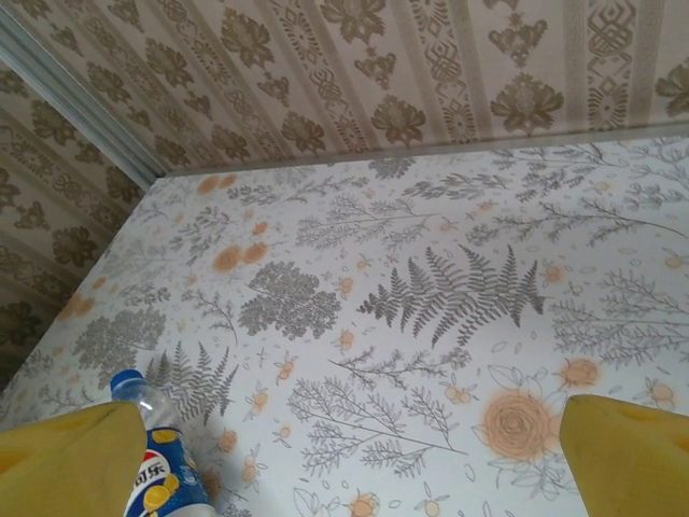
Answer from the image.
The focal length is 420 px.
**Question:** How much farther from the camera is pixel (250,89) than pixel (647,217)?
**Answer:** Estimated 21.0 cm.

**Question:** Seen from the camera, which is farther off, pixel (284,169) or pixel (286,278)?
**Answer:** I think pixel (284,169).

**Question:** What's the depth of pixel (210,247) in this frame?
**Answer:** Looks like 54.4 cm.

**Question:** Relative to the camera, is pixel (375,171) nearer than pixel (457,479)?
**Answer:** No

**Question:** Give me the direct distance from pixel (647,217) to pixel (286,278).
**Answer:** I'd say 33.0 cm.

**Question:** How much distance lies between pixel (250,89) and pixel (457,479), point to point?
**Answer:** Around 48.7 cm.

